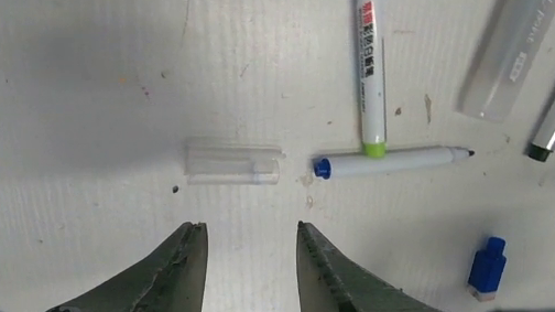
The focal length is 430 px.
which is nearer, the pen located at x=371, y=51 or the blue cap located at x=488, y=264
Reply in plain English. Pretty sure it's the pen.
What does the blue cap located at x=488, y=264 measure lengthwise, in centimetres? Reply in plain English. Probably 3.5 cm.
